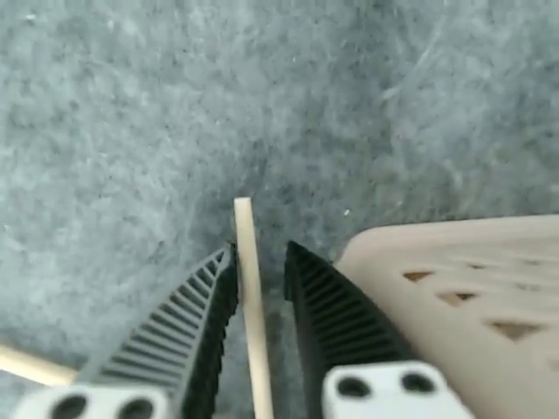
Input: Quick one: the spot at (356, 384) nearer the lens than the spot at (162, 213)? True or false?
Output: true
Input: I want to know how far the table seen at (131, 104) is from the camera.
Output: approximately 12.7 centimetres
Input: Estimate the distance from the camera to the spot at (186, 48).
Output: approximately 12.6 centimetres
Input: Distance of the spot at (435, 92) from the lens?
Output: approximately 13.9 centimetres
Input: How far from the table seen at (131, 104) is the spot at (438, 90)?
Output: approximately 10.4 centimetres
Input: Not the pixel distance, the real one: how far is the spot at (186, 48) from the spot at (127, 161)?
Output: approximately 4.1 centimetres
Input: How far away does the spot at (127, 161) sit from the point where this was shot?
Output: approximately 13.0 centimetres
